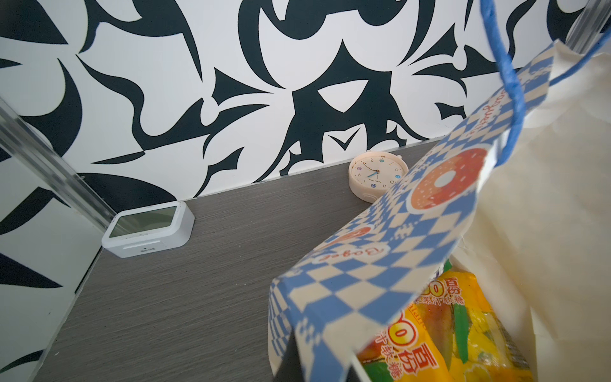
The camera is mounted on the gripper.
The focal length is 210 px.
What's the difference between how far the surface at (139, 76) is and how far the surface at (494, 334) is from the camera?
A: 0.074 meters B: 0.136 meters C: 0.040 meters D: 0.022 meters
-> B: 0.136 meters
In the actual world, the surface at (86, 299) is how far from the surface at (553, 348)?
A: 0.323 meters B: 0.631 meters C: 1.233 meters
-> B: 0.631 meters
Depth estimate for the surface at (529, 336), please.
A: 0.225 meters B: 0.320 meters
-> A: 0.225 meters
